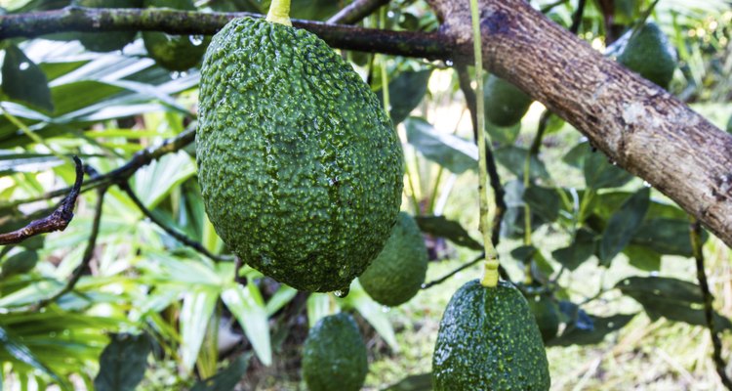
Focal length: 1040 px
Q: Which is further into the scene, the hanging avocado at [294, 156] or the green leaf at [251, 318]? Use a full sentence.
A: Of the hanging avocado at [294, 156] and the green leaf at [251, 318], the one with the larger depth is the green leaf.
Q: Grasp planning: width of the hanging avocado at [294, 156] (inches)? Use a full sentence.
A: A grasp on the hanging avocado at [294, 156] requires a jaw opening of about 2.8 inches.
Q: What size is the hanging avocado at [294, 156] along its longest edge (inches)? Use a full sentence.
A: The maximum extent of the hanging avocado at [294, 156] is roughly 4.1 inches.
Q: Camera distance of the bare twig at [488, 153] (inches)? Use a full sentence.
A: The bare twig at [488, 153] lies at roughly 21.9 inches from the camera.
